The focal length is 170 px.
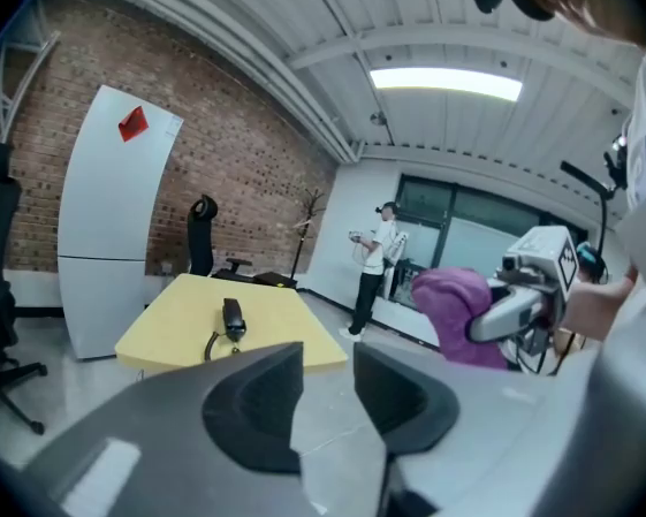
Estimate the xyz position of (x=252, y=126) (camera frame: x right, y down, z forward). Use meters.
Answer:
(-0.737, -1.376, 1.488)

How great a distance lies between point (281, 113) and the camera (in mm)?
1687

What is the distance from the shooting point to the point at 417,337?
234.6cm

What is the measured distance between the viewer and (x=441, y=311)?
0.502ft

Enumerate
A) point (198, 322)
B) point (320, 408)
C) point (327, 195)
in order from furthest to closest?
1. point (327, 195)
2. point (320, 408)
3. point (198, 322)

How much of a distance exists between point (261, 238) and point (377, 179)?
79.82 inches

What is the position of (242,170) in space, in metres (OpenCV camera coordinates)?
(-0.835, -0.903, 1.603)

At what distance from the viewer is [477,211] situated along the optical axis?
2077 mm

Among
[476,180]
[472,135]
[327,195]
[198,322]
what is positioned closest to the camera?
[198,322]

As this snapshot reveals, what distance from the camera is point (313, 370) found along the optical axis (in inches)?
15.92

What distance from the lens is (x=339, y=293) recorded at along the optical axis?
287.3 centimetres

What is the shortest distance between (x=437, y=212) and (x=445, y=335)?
9.494ft

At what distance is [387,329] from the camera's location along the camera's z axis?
2547mm

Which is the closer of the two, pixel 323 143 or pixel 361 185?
pixel 323 143

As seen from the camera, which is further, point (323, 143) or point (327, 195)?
point (327, 195)

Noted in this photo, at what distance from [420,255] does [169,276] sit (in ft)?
10.39

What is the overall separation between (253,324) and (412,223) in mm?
2739

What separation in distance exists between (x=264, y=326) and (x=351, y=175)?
9.690 ft

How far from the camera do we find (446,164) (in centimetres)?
194.6

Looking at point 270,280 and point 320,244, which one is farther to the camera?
point 320,244

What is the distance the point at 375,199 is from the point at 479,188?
169.6cm

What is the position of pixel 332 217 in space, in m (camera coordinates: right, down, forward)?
(0.160, -0.732, 3.003)

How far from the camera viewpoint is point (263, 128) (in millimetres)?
1594
